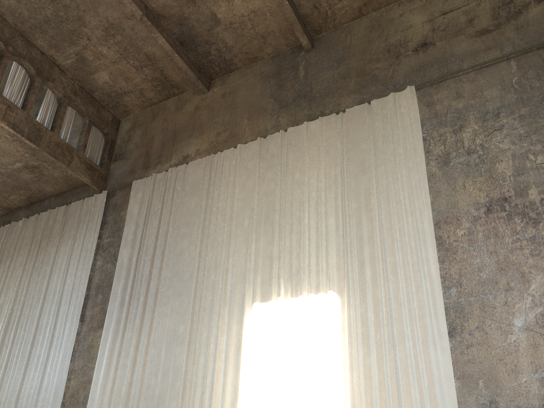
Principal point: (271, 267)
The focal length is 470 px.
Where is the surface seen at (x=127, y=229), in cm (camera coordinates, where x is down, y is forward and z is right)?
(-97, 1218, -376)

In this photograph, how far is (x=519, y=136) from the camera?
8.18m

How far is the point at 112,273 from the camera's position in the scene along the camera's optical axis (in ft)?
39.4

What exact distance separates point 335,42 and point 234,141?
11.3ft

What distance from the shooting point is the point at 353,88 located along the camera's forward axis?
10549 millimetres

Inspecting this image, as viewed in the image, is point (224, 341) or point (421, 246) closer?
point (421, 246)

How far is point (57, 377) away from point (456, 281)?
30.2ft

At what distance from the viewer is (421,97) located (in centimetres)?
954

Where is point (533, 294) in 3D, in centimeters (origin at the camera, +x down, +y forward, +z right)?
(42, 706, 396)

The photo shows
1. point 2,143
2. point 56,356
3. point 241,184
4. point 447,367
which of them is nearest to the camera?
point 447,367

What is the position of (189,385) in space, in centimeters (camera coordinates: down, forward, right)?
(233, 920, -163)

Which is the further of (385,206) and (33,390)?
(33,390)

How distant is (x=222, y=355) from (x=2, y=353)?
23.9 feet

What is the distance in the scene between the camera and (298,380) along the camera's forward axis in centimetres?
815

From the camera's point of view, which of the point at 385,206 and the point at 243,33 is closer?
the point at 385,206

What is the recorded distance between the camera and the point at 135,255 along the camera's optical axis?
454 inches

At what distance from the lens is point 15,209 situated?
15782mm

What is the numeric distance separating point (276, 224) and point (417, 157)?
121 inches

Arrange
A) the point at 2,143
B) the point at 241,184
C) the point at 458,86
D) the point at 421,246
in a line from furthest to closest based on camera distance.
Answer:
the point at 2,143, the point at 241,184, the point at 458,86, the point at 421,246

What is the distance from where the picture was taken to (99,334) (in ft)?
37.2

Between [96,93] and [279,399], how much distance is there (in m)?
10.8

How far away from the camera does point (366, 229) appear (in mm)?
8732

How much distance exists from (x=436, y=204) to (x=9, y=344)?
11437mm
